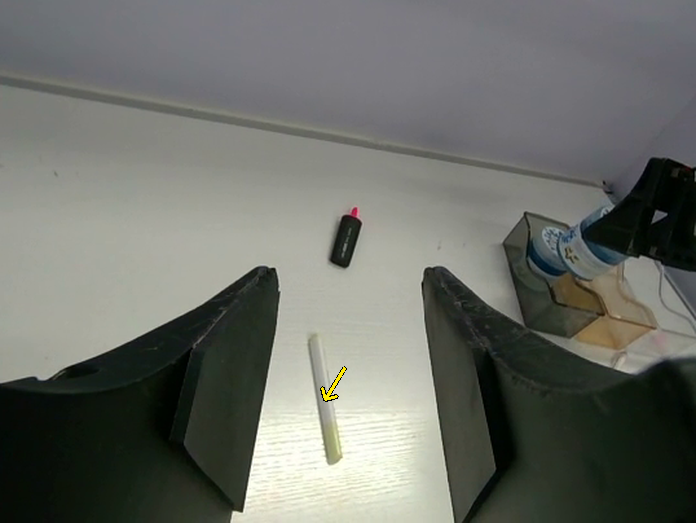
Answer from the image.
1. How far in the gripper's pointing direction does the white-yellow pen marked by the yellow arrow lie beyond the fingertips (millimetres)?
~86 mm.
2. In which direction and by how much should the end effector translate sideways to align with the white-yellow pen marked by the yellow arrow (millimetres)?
Left 34 mm.
